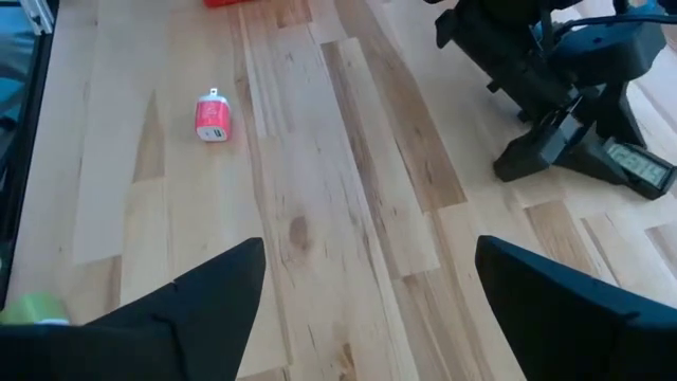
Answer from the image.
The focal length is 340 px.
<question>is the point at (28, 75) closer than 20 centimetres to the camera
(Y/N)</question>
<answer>N</answer>
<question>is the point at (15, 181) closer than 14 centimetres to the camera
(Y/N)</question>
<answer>N</answer>
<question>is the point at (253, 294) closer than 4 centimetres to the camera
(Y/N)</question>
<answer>N</answer>
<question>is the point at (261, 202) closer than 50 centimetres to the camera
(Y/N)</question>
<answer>Y</answer>
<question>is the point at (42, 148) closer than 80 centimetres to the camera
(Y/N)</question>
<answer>Y</answer>
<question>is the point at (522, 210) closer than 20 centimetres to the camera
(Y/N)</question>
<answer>N</answer>
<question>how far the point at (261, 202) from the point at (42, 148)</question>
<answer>24.3 centimetres</answer>
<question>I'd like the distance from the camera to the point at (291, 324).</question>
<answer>27.1 centimetres</answer>
